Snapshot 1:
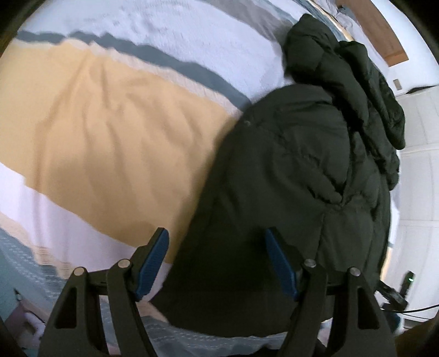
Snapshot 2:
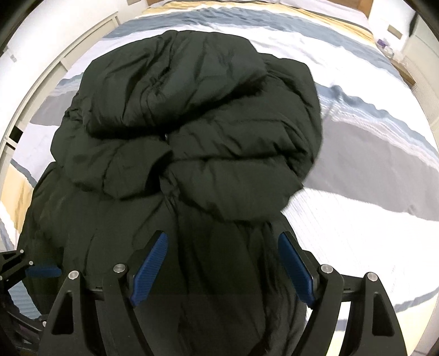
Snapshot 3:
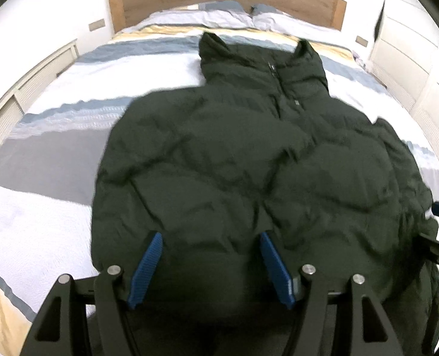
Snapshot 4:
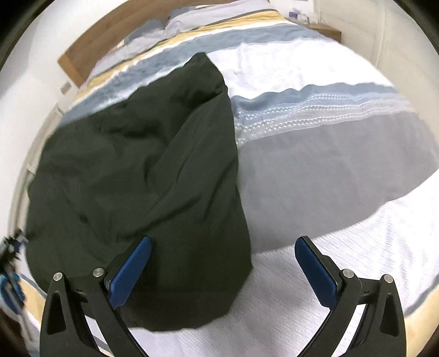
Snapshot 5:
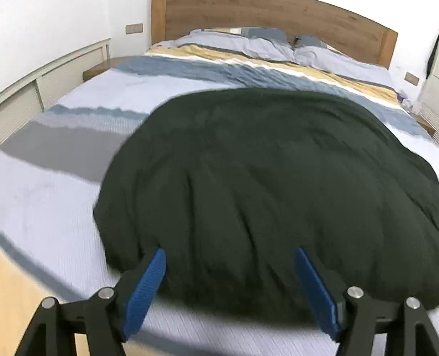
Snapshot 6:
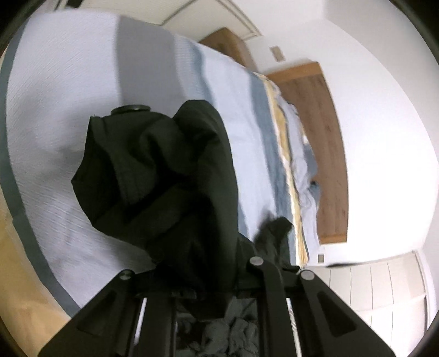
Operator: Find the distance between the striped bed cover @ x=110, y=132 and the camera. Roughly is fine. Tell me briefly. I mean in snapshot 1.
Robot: The striped bed cover @ x=110, y=132 sits about 13 centimeters away.
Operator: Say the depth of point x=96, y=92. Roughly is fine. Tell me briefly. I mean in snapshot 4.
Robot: It's 67 centimeters away.
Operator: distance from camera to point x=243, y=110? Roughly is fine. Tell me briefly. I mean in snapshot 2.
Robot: Maybe 19 centimeters.
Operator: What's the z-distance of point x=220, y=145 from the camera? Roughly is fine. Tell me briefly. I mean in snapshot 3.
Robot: Roughly 17 centimeters.
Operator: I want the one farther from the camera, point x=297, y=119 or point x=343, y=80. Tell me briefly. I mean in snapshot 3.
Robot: Point x=343, y=80 lies farther out.
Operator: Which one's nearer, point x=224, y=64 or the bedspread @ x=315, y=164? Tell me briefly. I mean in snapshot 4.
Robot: Going with the bedspread @ x=315, y=164.
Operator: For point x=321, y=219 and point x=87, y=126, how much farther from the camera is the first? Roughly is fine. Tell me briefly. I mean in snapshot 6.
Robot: Point x=321, y=219 is 138 centimeters farther back.
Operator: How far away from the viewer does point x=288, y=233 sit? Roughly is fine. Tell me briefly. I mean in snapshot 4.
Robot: Depth: 18 centimeters.
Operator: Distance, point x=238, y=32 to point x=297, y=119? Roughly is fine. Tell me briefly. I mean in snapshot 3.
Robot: Close to 86 centimeters.
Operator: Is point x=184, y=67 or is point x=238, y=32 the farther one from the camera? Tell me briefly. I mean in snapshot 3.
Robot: I think point x=238, y=32.
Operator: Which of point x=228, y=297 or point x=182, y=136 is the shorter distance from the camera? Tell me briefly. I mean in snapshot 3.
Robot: It's point x=228, y=297.
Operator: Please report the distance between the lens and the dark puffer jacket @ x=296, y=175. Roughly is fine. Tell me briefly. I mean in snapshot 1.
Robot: Estimated at 15 centimeters.
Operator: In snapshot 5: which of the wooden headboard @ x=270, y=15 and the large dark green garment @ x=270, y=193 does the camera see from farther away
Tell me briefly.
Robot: The wooden headboard is further.
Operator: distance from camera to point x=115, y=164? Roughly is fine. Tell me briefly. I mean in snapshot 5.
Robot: About 22 centimeters from the camera.
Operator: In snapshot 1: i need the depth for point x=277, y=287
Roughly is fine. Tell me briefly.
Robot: 11 centimeters from the camera.
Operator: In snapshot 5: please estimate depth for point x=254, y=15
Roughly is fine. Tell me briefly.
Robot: 123 centimeters, roughly.
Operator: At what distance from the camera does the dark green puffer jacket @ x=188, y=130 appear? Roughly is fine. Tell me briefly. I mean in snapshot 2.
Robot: Depth: 19 centimeters.
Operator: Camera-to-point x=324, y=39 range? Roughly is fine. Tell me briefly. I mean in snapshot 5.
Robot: Around 122 centimeters.
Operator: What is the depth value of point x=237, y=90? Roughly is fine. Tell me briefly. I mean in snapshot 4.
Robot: Its depth is about 30 centimeters.
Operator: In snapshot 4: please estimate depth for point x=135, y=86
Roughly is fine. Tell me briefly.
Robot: Around 47 centimeters.
